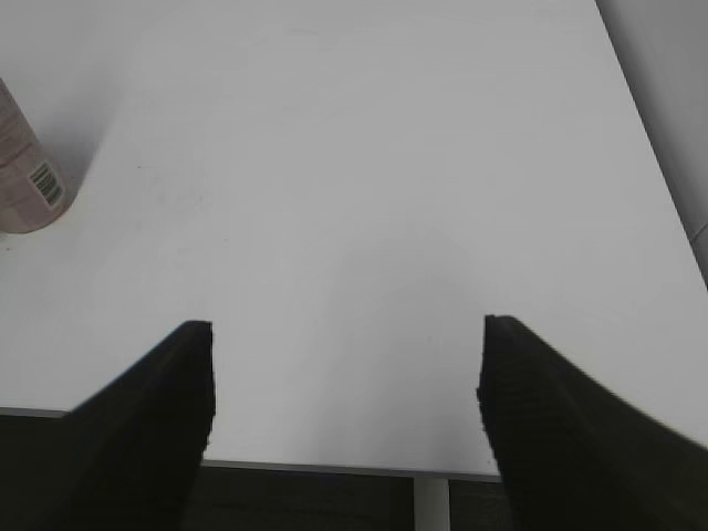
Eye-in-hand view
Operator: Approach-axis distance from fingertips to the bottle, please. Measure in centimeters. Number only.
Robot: 28.6
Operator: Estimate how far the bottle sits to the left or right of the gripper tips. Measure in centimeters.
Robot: left: 22.6
